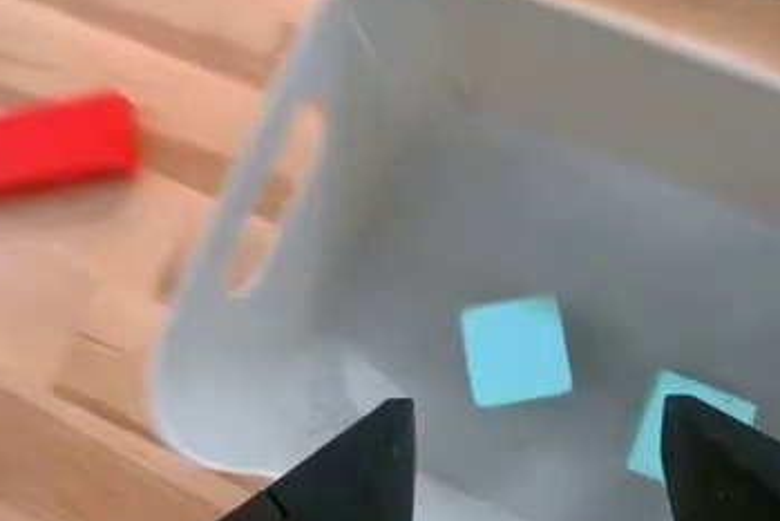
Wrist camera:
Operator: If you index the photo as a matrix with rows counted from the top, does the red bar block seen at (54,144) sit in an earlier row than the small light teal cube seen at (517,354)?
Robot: yes
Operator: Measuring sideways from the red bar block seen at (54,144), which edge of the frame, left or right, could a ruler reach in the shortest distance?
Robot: left
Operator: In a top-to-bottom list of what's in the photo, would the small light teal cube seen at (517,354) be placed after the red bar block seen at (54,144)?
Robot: yes
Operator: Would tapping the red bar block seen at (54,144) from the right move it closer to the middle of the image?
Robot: no
